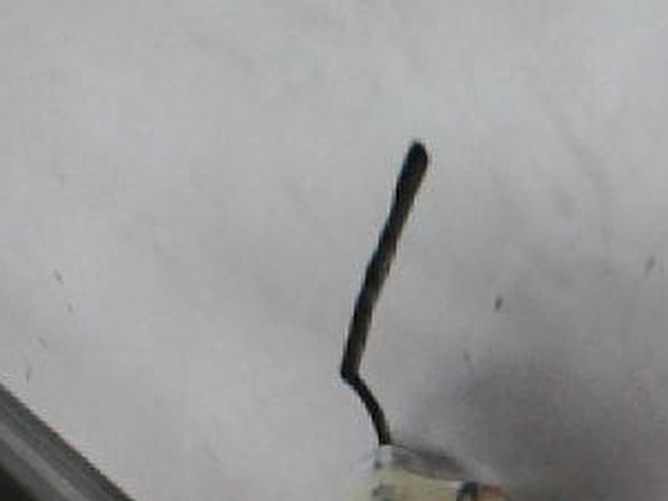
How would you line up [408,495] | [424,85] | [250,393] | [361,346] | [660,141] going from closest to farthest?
[408,495] < [660,141] < [424,85] < [361,346] < [250,393]

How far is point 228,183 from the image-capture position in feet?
0.70

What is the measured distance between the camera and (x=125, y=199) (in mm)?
234

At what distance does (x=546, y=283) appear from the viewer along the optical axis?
0.17m

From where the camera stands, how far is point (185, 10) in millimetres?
211

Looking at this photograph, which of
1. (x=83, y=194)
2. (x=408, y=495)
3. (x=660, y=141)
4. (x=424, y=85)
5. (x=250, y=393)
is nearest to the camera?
(x=408, y=495)

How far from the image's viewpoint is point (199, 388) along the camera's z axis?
232mm

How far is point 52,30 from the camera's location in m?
0.24

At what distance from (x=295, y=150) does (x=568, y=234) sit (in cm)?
5.7

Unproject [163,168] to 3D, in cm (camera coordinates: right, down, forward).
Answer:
(-3.4, -1.6, 22.5)

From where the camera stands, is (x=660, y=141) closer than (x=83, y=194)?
Yes

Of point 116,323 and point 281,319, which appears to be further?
point 116,323

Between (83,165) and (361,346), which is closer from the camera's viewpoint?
(361,346)

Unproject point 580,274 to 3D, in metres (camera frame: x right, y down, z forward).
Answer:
(0.038, 0.004, 0.168)

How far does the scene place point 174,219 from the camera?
0.740ft

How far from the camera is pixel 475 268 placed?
0.593ft

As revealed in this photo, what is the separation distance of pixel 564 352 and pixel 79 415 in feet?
0.44

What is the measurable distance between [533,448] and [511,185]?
0.04 meters

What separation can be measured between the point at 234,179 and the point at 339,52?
3.6cm

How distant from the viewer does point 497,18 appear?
16.9 centimetres

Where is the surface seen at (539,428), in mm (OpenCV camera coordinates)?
(34, 30, 179)

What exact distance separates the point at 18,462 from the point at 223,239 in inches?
3.85

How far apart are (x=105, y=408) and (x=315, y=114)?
0.10 m
